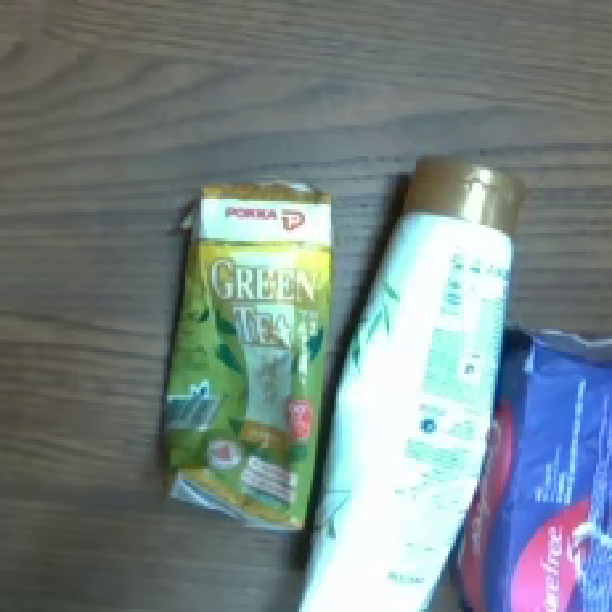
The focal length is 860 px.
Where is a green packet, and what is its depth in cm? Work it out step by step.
Location: (250, 358)
Endpoints: (230, 515), (268, 184)
Apparent size = √((268 − 230)² + (515 − 184)²) = 333 px
Actual size ≈ 13.0 cm
Depth = focal length × actual size ÷ apparent size = 860 × 13.0 ÷ 333 = 33.6 cm
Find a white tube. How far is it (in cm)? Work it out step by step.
Location: (414, 401)
Endpoints: (338, 401), (486, 430)
Apparent size = √((486 − 338)² + (430 − 401)²) = 151 px
Actual size ≈ 6.1 cm
Depth = focal length × actual size ÷ apparent size = 860 × 6.1 ÷ 151 = 34.7 cm
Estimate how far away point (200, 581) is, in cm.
37.4
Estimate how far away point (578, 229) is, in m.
0.40
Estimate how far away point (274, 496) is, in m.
0.33
